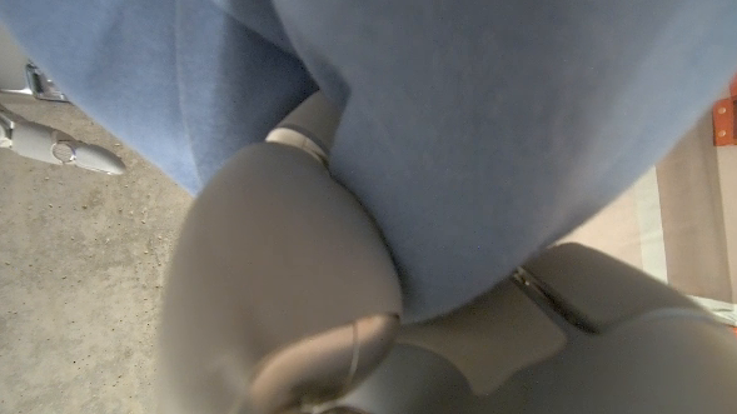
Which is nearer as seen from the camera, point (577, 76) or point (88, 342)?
point (577, 76)

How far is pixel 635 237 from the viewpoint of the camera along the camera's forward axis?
0.973 ft

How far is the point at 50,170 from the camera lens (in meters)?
0.486

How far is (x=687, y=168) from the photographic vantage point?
10.03 inches

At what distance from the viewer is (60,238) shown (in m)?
0.486

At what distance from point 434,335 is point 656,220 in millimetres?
349

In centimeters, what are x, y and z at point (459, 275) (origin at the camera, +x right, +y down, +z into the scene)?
(2.1, 1.4, 6.2)

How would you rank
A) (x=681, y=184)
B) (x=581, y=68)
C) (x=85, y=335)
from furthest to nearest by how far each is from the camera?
1. (x=85, y=335)
2. (x=681, y=184)
3. (x=581, y=68)

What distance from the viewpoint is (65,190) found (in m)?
0.493

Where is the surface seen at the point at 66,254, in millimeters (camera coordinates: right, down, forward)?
(-533, 78, 489)

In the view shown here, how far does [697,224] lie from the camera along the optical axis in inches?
10.01

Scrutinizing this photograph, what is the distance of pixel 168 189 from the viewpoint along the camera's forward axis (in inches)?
22.21

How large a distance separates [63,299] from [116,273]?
0.264 feet

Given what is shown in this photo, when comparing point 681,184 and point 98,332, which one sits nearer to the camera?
point 681,184

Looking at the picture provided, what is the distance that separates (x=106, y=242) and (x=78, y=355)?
18.9 cm

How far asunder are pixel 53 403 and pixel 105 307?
159 millimetres

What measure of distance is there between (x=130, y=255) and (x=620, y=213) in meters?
0.769

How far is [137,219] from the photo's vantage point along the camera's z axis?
1.765 feet

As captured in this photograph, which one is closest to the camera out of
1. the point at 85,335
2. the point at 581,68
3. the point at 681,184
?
the point at 581,68

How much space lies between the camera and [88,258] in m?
0.502

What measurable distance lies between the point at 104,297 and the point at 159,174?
230 mm

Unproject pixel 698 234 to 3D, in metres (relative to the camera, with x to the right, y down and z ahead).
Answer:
(0.301, 0.023, 0.254)

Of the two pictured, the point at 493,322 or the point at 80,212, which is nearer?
the point at 493,322
